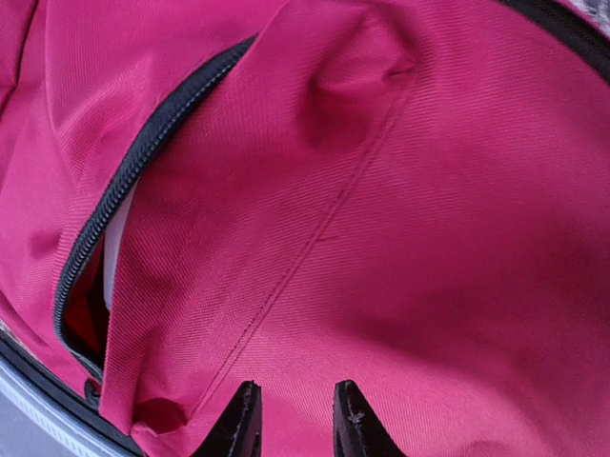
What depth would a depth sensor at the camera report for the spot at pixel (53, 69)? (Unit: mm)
Somewhere near 94 mm.
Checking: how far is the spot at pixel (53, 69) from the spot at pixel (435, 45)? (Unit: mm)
About 139 mm apart.
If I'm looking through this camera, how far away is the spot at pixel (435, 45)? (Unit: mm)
Close to 82 mm.
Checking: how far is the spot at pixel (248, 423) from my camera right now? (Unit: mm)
About 68 mm.
